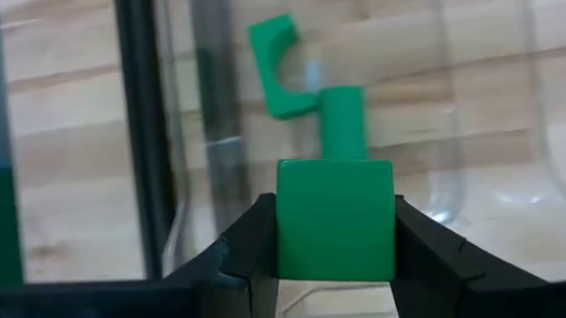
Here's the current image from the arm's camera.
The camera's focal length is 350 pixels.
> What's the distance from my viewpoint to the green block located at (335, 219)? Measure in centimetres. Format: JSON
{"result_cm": 8.4}
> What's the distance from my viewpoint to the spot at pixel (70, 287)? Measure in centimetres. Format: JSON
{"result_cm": 3.8}
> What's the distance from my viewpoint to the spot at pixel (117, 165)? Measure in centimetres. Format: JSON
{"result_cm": 27.2}
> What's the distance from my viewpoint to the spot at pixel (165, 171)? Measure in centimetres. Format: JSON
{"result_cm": 25.4}
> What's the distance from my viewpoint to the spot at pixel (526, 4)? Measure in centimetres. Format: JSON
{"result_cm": 21.5}
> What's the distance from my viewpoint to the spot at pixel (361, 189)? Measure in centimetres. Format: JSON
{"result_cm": 8.4}
